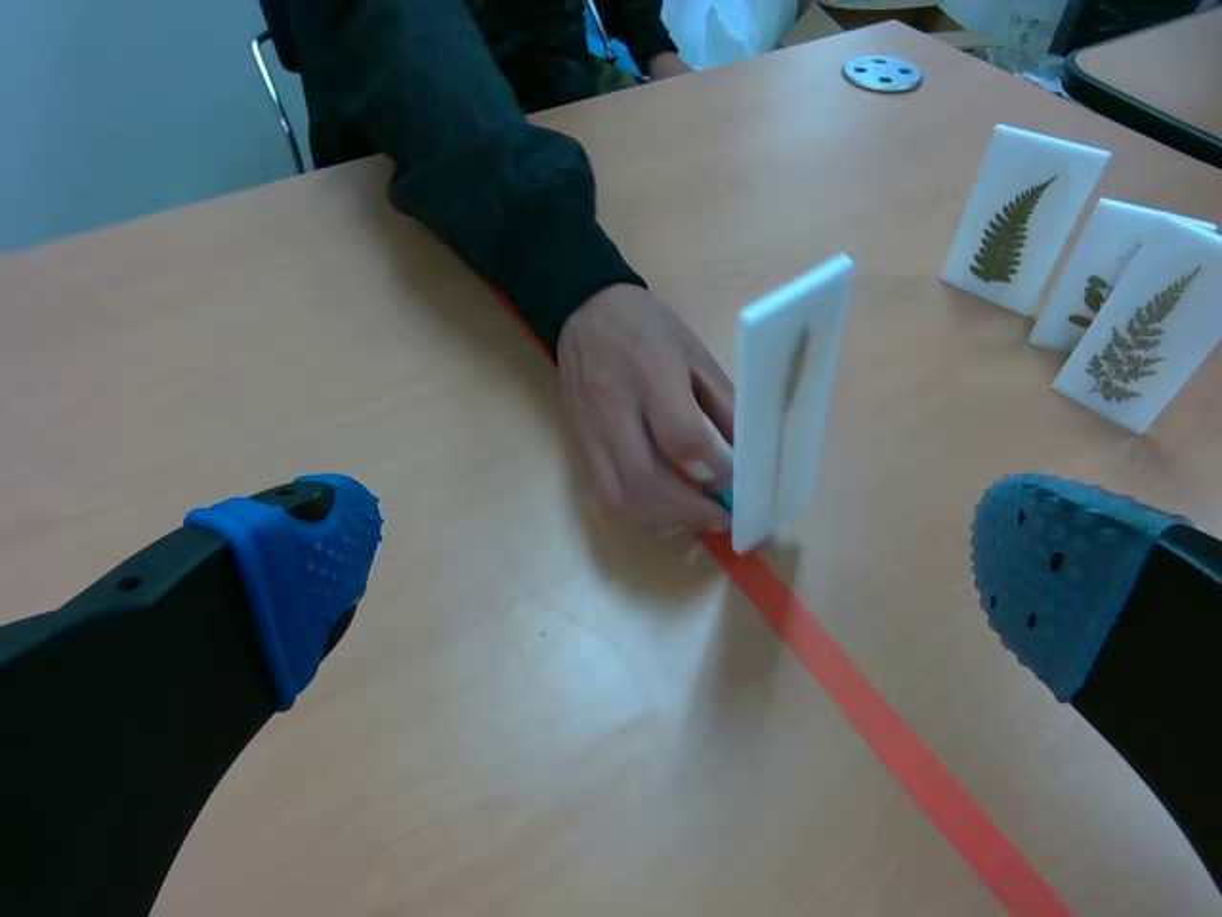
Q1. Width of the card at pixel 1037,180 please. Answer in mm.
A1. Best guess: 63 mm.

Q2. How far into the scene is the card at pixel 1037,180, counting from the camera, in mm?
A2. It's roughly 441 mm from the lens.

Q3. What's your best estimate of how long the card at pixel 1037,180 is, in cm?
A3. Roughly 10.3 cm.

